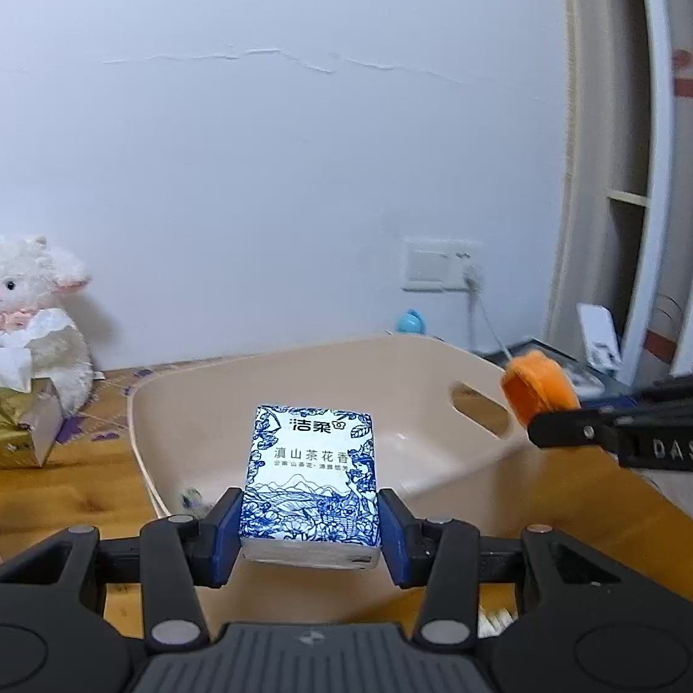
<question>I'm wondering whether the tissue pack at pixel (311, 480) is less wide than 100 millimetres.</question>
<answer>yes</answer>
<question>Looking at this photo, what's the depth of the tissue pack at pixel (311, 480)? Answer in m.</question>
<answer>approx. 0.150 metres</answer>
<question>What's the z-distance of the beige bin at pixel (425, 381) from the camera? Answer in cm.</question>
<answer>approx. 45.7 centimetres</answer>
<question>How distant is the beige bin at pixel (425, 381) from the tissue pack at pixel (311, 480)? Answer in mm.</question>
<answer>approx. 330 millimetres</answer>
